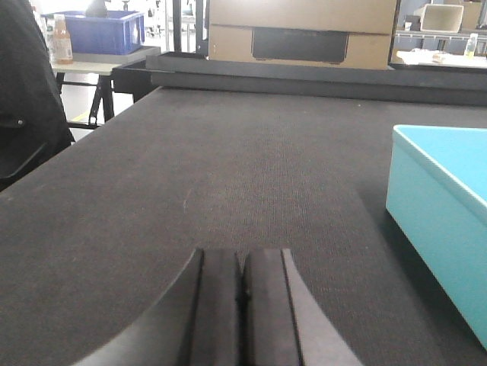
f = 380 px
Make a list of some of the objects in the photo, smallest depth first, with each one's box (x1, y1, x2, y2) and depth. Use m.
blue plastic bin: [387, 125, 487, 349], 0.325 m
brown cardboard box: [209, 25, 391, 69], 0.972 m
orange bottle: [53, 14, 73, 64], 1.463 m
blue plastic bin: [58, 11, 145, 55], 1.540 m

